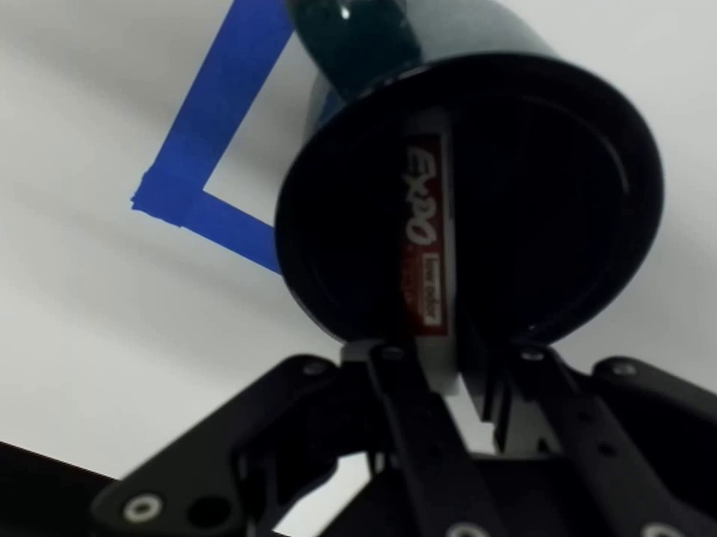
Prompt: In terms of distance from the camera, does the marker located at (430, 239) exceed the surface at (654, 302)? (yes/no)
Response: no

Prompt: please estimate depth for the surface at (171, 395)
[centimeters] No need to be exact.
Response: 33

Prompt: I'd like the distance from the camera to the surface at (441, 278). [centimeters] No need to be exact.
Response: 16

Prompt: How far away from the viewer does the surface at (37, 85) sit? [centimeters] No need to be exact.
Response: 21

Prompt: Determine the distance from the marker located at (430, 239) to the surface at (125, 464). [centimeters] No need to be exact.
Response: 32

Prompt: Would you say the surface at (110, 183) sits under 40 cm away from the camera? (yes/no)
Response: yes

